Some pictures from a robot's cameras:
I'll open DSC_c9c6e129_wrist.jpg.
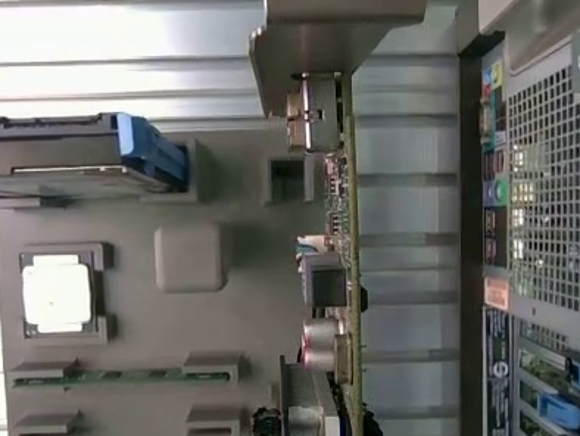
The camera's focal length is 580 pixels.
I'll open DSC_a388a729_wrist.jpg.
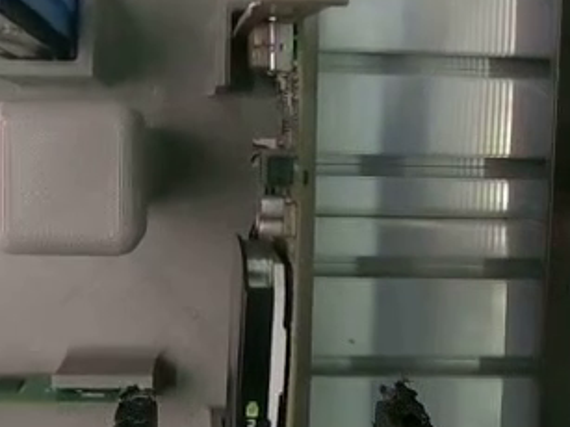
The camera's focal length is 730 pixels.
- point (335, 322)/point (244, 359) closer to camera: point (244, 359)
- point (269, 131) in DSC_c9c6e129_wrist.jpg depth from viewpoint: 0.387 meters
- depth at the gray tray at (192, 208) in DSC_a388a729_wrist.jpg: 0.277 meters
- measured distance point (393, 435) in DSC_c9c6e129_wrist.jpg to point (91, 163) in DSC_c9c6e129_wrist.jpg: 0.275 meters
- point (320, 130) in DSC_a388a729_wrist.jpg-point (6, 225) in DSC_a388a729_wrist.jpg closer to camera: point (6, 225) in DSC_a388a729_wrist.jpg
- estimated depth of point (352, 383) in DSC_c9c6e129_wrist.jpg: 0.126 meters
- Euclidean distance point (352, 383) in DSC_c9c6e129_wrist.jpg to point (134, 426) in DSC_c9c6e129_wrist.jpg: 0.301 meters
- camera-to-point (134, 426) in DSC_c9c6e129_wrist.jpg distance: 0.382 meters
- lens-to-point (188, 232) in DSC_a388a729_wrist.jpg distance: 0.278 meters
